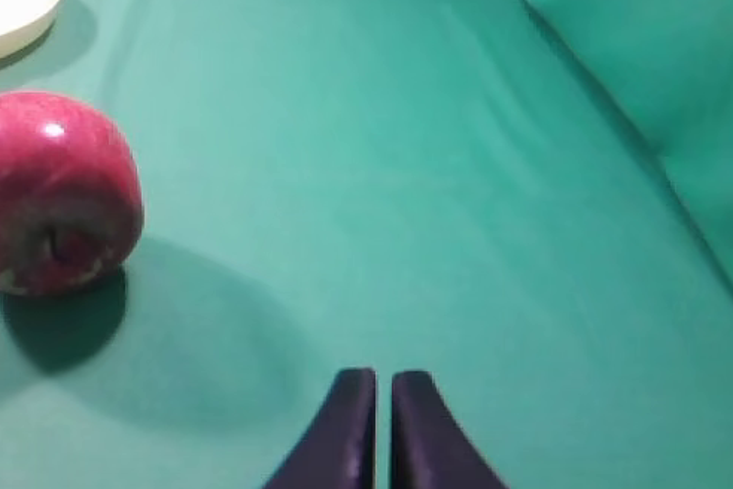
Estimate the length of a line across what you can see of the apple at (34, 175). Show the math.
Physical size ≈ 6.2 cm
Endpoints: (34, 91), (34, 295)
Size in pixels = 295 − 91 = 204 px
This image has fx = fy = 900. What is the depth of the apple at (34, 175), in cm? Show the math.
Depth = focal length × physical size / size in pixels = 900 × 6.2 / 204 = 27.4 cm
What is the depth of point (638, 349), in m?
0.329
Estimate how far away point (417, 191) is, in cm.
39.4
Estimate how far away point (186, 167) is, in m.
0.382
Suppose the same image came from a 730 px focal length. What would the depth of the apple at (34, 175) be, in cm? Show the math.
Depth = focal length × physical size / size in pixels = 730 × 6.2 / 204 = 22.2 cm
